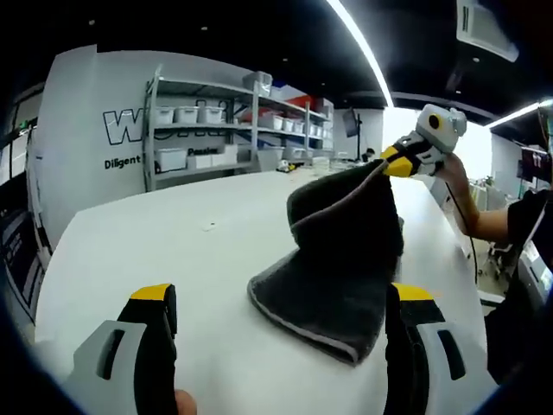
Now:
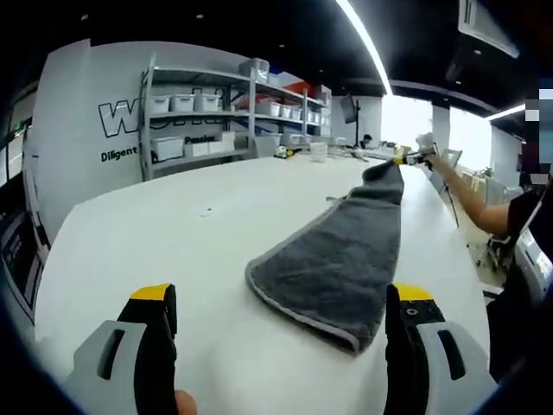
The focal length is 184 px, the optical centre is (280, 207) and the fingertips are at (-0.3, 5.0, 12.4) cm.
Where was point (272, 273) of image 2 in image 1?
[273, 289]
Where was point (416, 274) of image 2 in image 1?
[415, 281]
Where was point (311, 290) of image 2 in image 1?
[312, 305]
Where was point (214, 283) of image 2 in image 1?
[217, 296]
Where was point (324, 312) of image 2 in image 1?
[324, 326]
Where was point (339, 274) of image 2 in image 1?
[339, 289]
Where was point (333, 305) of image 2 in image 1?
[333, 319]
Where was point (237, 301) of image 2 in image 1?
[239, 315]
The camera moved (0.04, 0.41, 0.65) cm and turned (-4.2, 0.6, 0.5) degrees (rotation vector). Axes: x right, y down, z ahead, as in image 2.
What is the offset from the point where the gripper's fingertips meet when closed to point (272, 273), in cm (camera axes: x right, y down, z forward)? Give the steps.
Match in image 1: (273, 289)
Lens distortion: small
With the camera's turn undone = (273, 289) rotated by (4.2, -0.6, -0.5) degrees = (272, 273)
Disparity in x = 272 − 272 = 0 px, too small to triangulate
Estimated depth ≈ 21.5 cm
Right of the camera ≈ -1.0 cm
Down from the camera ≈ 8.2 cm
From the fingertips = (right, down, depth) − fingertips = (-1.0, 8.2, 21.5) − (-0.3, 5.0, 12.4) = (-0.7, 3.2, 9.1) cm
Is that point where the fingertips would close? no
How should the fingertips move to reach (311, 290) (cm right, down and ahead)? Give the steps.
Match in image 1: (312, 305)
Lens distortion: too large to triangulate
Estimated depth ≈ 18.9 cm
Right of the camera ≈ 3.5 cm
Down from the camera ≈ 9.4 cm
From the fingertips = (right, down, depth) − fingertips = (3.5, 9.4, 18.9) − (-0.3, 5.0, 12.4) = (3.8, 4.4, 6.5) cm
Is that point where the fingertips would close? no
